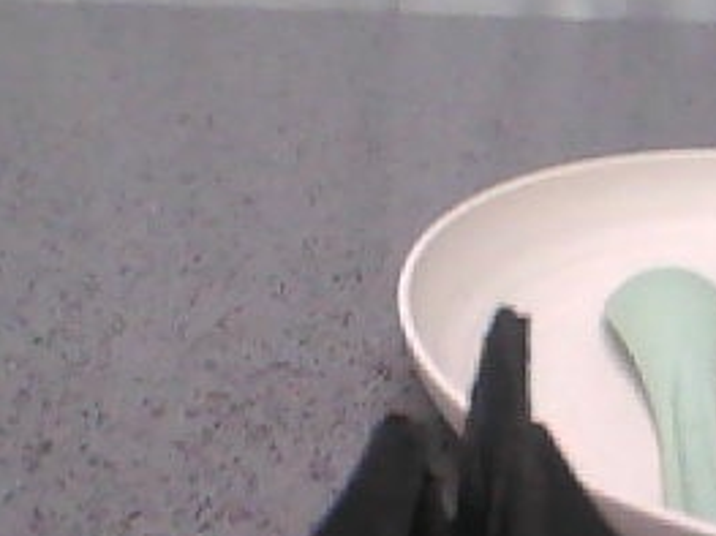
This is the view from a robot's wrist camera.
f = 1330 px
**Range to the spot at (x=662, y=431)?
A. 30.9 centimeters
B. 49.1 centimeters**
A

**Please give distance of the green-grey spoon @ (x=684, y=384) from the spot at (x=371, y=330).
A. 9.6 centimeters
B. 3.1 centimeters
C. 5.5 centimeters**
A

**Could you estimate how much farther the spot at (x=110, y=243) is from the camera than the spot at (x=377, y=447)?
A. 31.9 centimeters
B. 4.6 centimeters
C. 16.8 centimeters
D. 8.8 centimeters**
A

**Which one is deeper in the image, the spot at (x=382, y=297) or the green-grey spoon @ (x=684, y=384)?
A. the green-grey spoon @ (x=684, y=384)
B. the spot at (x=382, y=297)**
B

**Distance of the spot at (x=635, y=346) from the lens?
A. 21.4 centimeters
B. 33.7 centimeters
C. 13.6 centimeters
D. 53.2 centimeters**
B

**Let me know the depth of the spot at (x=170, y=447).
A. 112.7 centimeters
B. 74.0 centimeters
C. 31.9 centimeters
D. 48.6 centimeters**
C

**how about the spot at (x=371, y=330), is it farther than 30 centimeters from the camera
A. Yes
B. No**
A

